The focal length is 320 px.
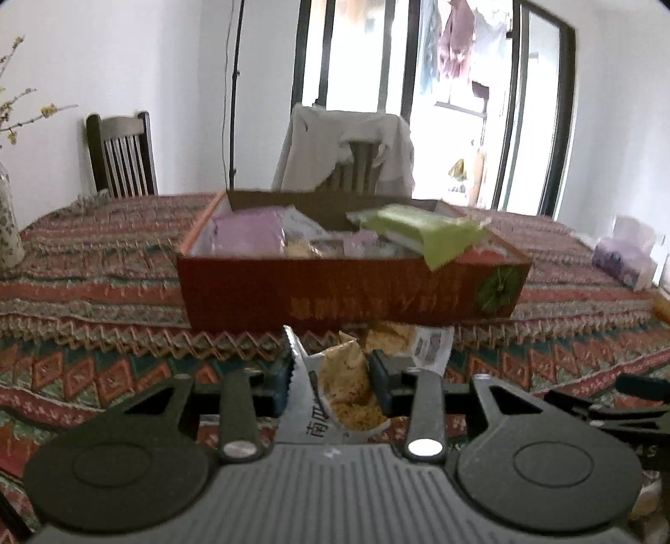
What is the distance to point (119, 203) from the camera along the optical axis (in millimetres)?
586

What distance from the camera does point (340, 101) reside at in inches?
74.80

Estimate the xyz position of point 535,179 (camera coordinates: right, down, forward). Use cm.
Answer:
(184.0, -85.9, 240.4)

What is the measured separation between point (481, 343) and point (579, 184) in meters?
2.965

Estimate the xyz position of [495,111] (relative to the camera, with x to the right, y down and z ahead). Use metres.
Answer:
(2.035, -2.055, 3.288)

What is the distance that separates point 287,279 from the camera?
23.8cm

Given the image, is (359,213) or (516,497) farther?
(359,213)

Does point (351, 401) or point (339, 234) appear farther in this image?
point (339, 234)

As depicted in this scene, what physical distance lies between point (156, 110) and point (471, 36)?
105.45 inches

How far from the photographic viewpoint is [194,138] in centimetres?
167.2

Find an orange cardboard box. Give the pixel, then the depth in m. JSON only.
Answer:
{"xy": [337, 289], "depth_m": 0.249}

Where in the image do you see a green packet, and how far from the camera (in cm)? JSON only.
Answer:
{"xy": [421, 234], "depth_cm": 24.6}

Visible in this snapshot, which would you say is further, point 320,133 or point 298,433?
point 320,133

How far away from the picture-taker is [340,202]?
449 mm

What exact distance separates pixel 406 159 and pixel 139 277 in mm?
1092

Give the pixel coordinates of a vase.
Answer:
(6, 234)

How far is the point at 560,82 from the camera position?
188.6 cm

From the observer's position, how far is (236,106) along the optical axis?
1639 millimetres

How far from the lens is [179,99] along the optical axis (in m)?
1.326

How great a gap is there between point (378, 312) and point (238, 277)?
0.392 ft
